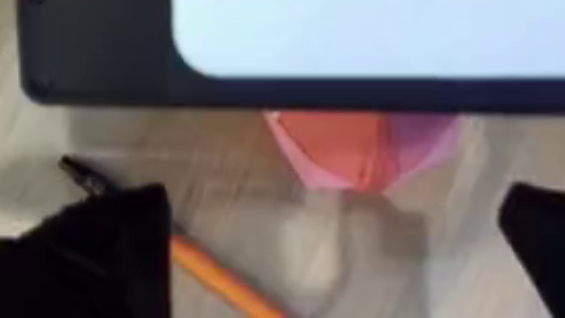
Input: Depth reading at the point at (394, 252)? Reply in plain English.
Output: About 0.383 metres.
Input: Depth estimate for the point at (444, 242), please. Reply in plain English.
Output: Close to 0.389 metres.
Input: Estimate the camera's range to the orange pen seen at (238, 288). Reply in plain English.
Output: It's 0.356 metres away.
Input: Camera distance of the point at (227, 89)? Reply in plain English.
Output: About 0.143 metres from the camera.
